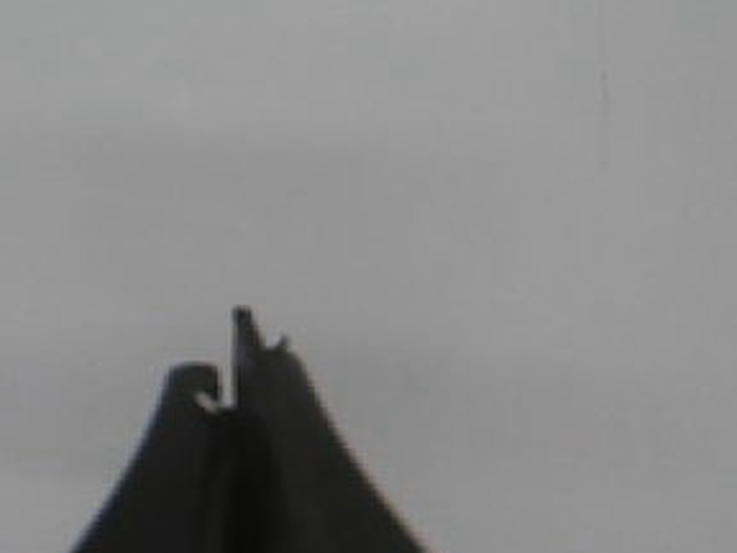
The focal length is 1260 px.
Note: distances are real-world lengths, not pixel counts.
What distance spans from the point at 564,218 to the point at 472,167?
0.028m

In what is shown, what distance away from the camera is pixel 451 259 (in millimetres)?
354

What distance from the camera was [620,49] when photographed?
0.343 m

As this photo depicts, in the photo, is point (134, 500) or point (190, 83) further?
point (190, 83)

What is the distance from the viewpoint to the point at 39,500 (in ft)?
1.214

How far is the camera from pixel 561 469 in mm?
366

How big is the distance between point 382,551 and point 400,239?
27.0 centimetres

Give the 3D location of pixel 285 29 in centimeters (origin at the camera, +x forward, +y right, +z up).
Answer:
(34.1, -2.2, 6.7)

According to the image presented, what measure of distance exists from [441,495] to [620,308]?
7.2 cm

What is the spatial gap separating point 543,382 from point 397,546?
11.02 inches

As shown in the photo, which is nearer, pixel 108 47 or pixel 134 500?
pixel 134 500

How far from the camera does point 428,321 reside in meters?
0.357

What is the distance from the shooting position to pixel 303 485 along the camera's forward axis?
9.1 centimetres

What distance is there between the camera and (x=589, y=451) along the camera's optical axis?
36.5 centimetres

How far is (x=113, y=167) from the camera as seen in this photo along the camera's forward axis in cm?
34.8

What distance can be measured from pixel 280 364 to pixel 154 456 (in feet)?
0.075

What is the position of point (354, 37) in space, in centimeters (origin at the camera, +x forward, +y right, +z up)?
(34.2, -0.3, 6.5)

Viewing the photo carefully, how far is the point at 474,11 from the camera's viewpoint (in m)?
0.341

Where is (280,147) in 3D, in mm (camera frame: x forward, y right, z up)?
(347, -24, 35)

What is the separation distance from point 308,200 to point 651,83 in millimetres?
97
